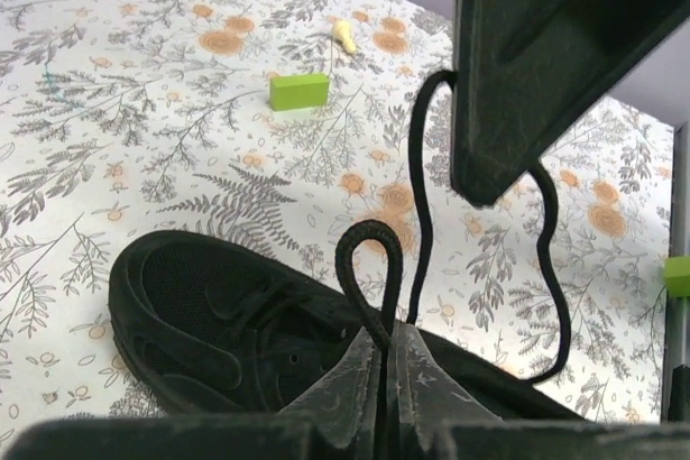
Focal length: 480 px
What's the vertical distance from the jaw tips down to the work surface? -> 14.9 centimetres
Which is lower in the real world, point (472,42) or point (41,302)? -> point (41,302)
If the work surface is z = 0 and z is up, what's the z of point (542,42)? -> 22.7 centimetres
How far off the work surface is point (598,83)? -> 22.5 centimetres
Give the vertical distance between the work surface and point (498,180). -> 20.0 centimetres
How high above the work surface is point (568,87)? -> 22.1 centimetres
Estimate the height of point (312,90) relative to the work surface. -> 1.6 centimetres
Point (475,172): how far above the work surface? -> 20.0 centimetres
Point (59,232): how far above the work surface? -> 0.0 centimetres
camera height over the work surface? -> 27.7 centimetres
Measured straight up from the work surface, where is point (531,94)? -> 21.7 centimetres
